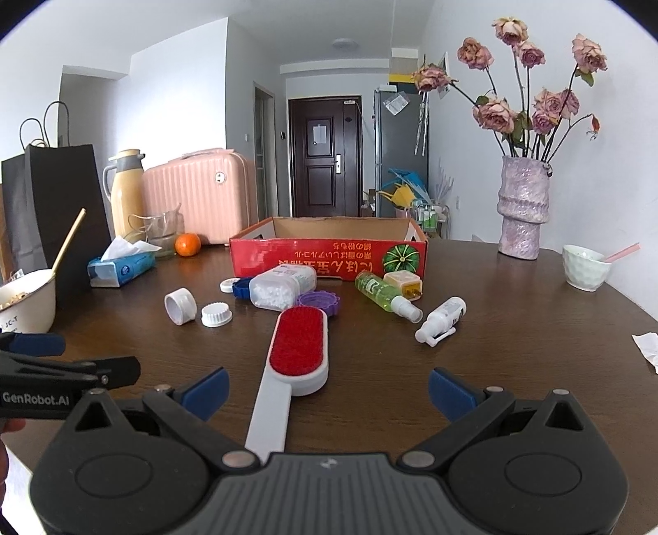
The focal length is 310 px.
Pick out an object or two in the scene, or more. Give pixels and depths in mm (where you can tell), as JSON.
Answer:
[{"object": "dark door", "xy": [323, 160], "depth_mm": 4587}, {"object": "purple lid", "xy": [318, 301]}, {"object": "green spray bottle", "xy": [385, 294], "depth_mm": 387}, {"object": "small white bowl", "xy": [585, 267], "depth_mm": 422}, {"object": "white lint brush", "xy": [297, 352], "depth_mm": 267}, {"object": "crumpled paper", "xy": [645, 350]}]

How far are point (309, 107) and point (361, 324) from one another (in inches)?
194.99

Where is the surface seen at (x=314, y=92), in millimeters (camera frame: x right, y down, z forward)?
(-241, -3253, 4085)

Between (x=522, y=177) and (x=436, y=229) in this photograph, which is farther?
(x=436, y=229)

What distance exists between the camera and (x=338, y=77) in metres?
3.913

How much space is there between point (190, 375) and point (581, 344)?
1.523 feet

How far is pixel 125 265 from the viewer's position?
1.686 feet

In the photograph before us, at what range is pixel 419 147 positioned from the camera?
9.196ft

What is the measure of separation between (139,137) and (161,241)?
307.1cm

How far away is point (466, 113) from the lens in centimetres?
149.2

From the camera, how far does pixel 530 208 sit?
0.562 m

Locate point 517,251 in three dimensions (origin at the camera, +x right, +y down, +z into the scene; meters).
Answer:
(0.442, -0.109, 0.621)

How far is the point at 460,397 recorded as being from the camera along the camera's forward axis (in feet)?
0.325

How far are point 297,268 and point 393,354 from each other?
19.5 centimetres

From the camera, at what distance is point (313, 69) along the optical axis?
3.723 m

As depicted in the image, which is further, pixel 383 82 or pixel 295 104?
pixel 295 104

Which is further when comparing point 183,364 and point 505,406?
point 183,364

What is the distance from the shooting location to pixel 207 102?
240.7 cm
